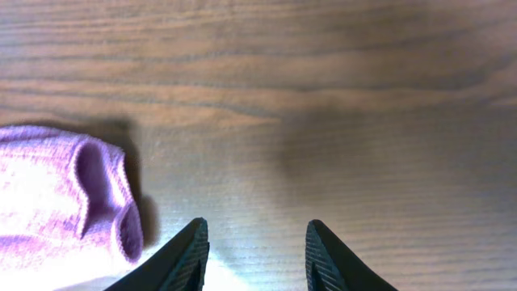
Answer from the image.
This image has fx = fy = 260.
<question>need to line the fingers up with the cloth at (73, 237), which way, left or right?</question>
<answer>left</answer>
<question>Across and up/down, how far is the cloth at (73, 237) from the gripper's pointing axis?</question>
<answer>left 11.0 centimeters, down 4.4 centimeters</answer>
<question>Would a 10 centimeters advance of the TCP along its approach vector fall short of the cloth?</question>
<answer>no</answer>
